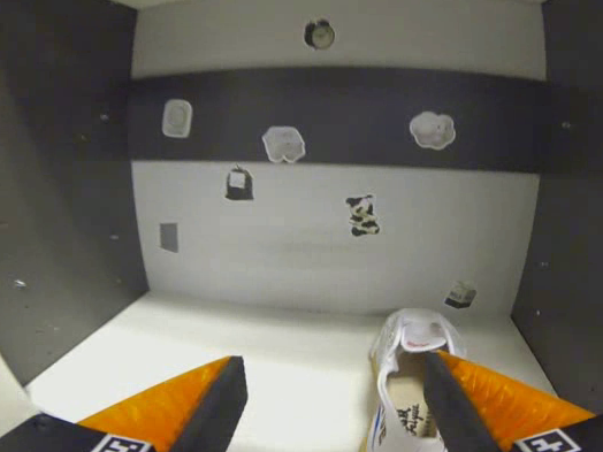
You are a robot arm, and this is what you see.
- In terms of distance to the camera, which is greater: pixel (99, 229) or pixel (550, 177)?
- pixel (99, 229)
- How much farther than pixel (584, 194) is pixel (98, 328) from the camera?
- about 129 mm
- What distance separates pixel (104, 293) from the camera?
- about 403 mm
